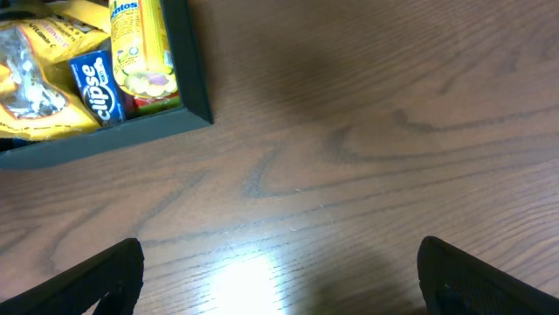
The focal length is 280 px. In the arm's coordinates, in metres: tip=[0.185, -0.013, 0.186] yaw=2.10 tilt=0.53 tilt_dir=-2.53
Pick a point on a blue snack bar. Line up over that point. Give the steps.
Blue snack bar: at (90, 65)
Going straight down, the gripper lands at: (286, 209)
Gap right in the picture ≈ -0.176 m
Gap up in the picture ≈ 0.131 m
Picture right, in the arm's axes = (cos(yaw), sin(yaw)) = (cos(2.10), sin(2.10)) = (-0.505, 0.863)
Picture up, in the arm's axes = (-sin(yaw), cos(yaw)) = (-0.863, -0.505)
Move = gap right · picture right + gap up · picture up = -0.176 · (-0.505, 0.863) + 0.131 · (-0.863, -0.505) = (-0.024, -0.218) m
Goal = tip + move = (0.185, -0.013) + (-0.024, -0.218) = (0.161, -0.231) m
Length of the move = √((-0.024)² + (-0.218)²) = 0.219 m
Lined up already (within 0.02 m)? 0.219 ≥ 0.02, so no
